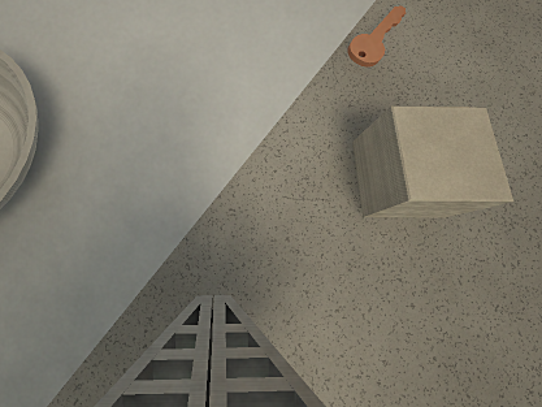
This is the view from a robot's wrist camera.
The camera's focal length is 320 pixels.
**Distance of the cube at (429, 163) from camera < 20 centimeters?**
Yep.

**Along the viewing direction, how far away is pixel (393, 103)? Answer in cm.**
It's 17.1 centimeters away.

**Measure the cube at (429, 163) to pixel (89, 70), straight line. Answer in cm.**
About 16.1 centimeters apart.

**How far off is the key at (373, 42) from whoever took this picture? Answer in cm.**
Somewhere near 17.3 centimeters.

**Tell me if pixel (325, 113) is beyond 30 centimeters from the camera.**
Nope.

**Determine whether pixel (432, 320) is located at a distance greater than 20 centimeters from the camera.**
Nope.

**How far is pixel (364, 402) from me, looking through this camera? Answer in cm.**
Somewhere near 14.0 centimeters.

